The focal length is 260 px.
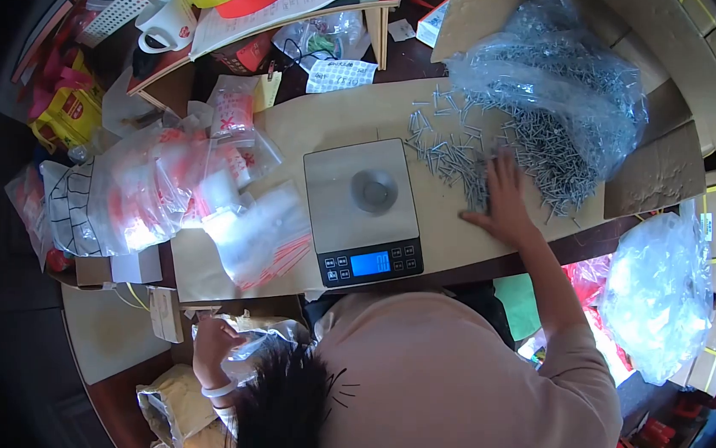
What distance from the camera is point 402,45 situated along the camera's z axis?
0.451 metres

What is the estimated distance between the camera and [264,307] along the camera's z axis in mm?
580

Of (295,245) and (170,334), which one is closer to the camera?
(295,245)

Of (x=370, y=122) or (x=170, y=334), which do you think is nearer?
(x=370, y=122)

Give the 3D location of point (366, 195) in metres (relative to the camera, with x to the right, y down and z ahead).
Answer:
(0.012, -0.043, 0.396)

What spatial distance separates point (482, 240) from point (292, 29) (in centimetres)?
58.8

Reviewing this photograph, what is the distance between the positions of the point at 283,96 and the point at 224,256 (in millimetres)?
325

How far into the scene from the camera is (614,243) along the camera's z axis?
38.4cm

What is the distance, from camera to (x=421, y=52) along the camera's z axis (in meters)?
0.446

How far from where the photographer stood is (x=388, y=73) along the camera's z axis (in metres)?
0.446

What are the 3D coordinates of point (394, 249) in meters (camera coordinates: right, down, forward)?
(0.057, 0.040, 0.406)

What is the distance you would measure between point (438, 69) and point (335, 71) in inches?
8.10

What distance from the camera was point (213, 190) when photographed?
41.0cm

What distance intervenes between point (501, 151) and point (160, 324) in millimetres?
961

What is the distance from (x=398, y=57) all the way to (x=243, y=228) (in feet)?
1.464

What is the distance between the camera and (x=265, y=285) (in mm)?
428

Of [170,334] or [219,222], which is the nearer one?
[219,222]

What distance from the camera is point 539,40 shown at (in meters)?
0.323

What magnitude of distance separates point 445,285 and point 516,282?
0.339 meters

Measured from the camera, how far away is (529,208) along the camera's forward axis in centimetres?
40.6

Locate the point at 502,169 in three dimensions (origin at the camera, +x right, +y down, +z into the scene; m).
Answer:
(0.247, -0.092, 0.393)
